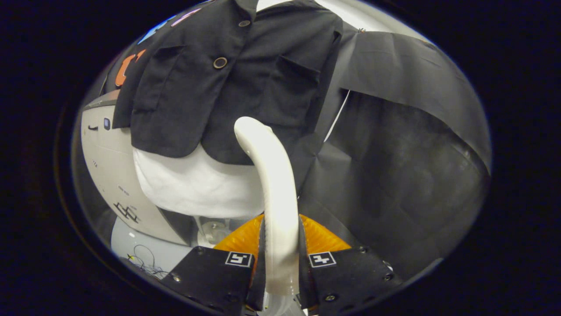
### Verify: pixel [334, 139] has smaller depth from the camera than pixel [176, 133].
no

### How far away from the viewer does pixel [230, 131] sit?
Somewhere near 23.9 centimeters.

### Estimate the camera's range to the black jacket at [228, 83].
I'd say 19.3 centimeters.

### Which is closer: pixel [292, 210], the white mannequin torso at [197, 184]?
The closer one is pixel [292, 210].

### Please tell me the depth of pixel [336, 131] as seen from the camera.
Around 85.4 centimeters.

### Tell me how far into the scene pixel [370, 183] sits, measured from the camera.
Its depth is about 60.7 centimeters.

### Find the real distance, not the image one, between the black jacket at [228, 83] and the white mannequin torso at [197, 184].
Roughly 23.8 centimeters.

### Find the distance between pixel [362, 72] and the camera.
Somewhere near 53.8 centimeters.

